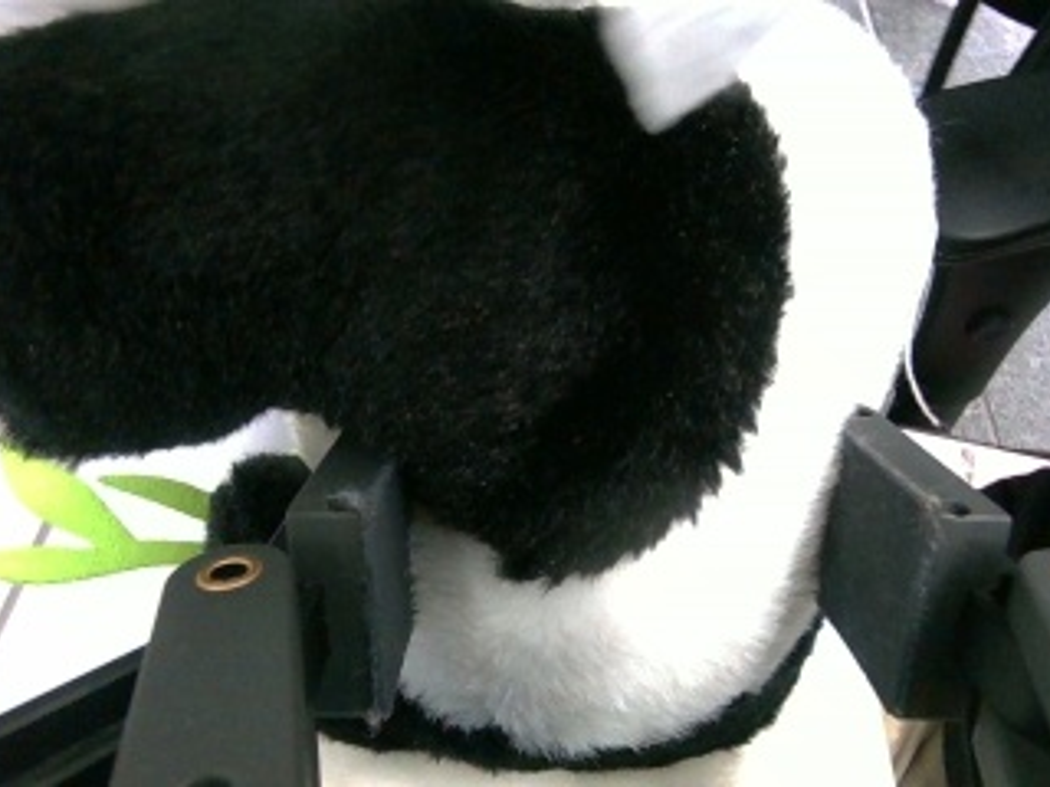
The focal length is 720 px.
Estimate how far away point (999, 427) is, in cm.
105.1
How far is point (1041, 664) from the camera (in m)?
0.061
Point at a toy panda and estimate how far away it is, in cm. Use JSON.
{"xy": [526, 237], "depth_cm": 7.1}
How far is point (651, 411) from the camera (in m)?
0.077
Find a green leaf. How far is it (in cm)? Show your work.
Location: (54, 493)
Edge pixels: (4, 471), (127, 532)
Size in the image = sqrt((127 - 4)^2 + (532 - 471)^2) = 137 px
True size: about 4.6 cm
Distance = focal length * true size / size in the image = 720 * 4.6 / 137 = 24.2 cm
